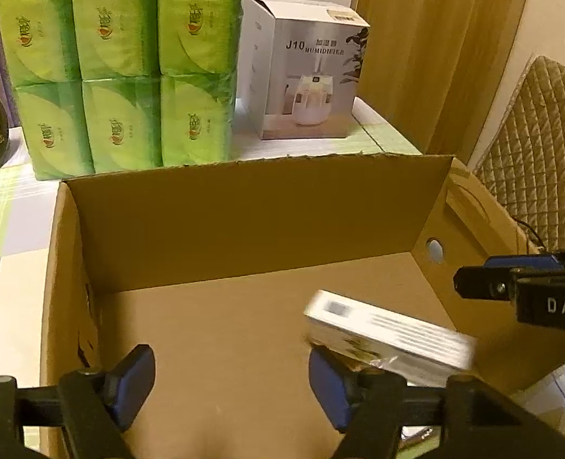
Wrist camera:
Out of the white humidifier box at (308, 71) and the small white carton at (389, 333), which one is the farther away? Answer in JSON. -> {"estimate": "white humidifier box"}
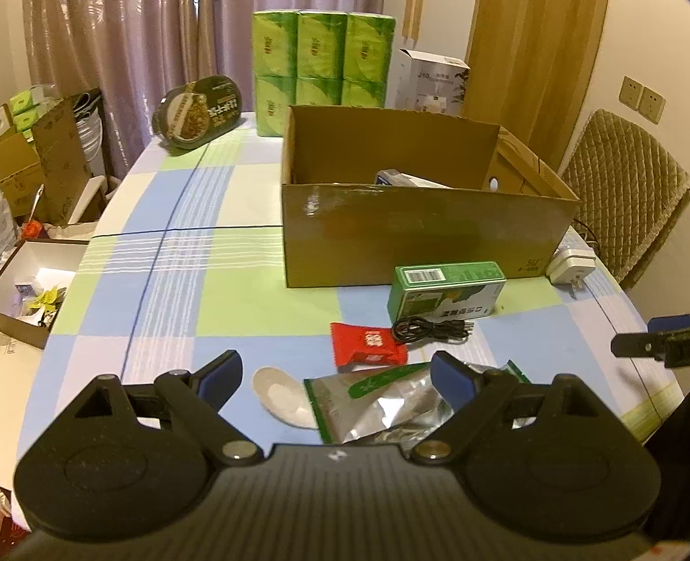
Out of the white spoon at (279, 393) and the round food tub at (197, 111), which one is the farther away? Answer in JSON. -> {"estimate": "round food tub"}
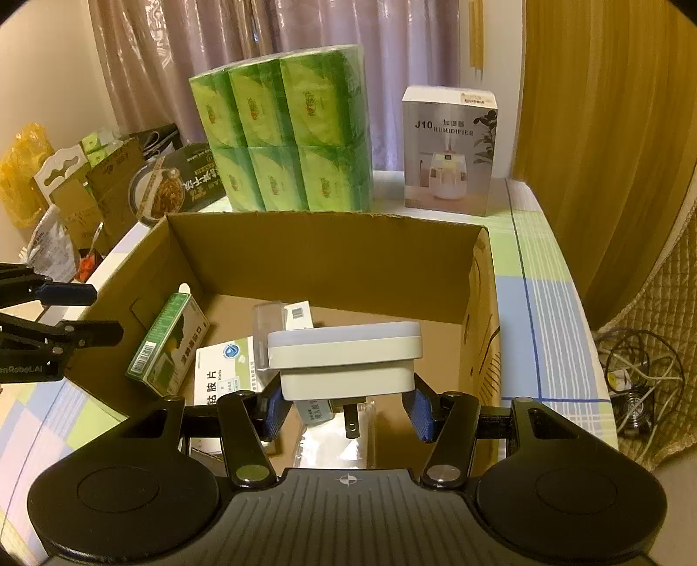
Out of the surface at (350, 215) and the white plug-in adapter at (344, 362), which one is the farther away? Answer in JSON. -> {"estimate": "surface at (350, 215)"}
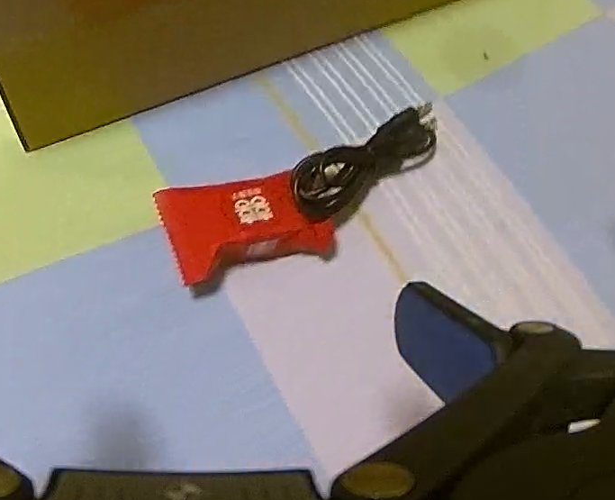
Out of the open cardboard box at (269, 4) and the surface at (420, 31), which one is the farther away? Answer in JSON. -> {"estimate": "surface at (420, 31)"}
